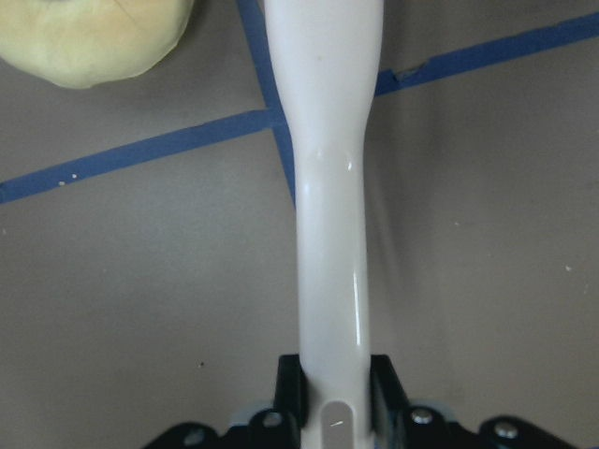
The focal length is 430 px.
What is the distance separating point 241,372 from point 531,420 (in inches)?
6.69

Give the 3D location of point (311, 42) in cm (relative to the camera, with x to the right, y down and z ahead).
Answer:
(0.3, -5.8, 13.6)

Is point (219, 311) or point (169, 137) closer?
point (169, 137)

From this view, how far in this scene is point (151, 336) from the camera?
0.774ft

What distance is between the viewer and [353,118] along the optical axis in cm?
13.9

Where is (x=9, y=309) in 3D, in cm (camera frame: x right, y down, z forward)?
(-15.6, 4.5, 23.2)

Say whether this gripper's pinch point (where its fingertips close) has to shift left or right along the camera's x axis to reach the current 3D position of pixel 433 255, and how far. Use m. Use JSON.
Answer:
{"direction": "right", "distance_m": 0.055}

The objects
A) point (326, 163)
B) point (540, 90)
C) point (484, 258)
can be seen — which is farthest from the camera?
point (484, 258)

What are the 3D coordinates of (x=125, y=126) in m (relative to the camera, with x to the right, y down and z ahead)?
(-0.082, -0.046, 0.202)

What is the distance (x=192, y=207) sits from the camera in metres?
0.21

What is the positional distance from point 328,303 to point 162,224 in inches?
4.50

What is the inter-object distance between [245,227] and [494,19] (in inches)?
5.77

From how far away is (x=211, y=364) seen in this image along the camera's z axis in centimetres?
24.1

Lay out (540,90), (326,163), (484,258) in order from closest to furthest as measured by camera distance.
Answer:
(326,163)
(540,90)
(484,258)

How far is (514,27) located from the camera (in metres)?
0.19

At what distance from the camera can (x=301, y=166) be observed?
142 millimetres

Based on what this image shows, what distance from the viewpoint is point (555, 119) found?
20.0 cm

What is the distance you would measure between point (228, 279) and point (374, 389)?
0.11 meters

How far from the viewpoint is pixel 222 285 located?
0.742 feet

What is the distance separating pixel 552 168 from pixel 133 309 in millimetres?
222

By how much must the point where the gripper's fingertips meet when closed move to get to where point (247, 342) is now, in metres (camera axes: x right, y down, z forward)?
(-0.041, 0.006, 0.076)

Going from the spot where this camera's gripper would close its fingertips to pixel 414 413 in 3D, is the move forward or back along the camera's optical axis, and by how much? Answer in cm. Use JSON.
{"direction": "back", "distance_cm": 4.7}

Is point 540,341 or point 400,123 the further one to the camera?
point 540,341

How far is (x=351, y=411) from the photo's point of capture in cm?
13.4

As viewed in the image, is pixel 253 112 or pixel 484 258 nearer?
pixel 253 112

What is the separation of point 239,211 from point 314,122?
0.09m

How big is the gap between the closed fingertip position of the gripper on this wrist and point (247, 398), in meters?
0.10
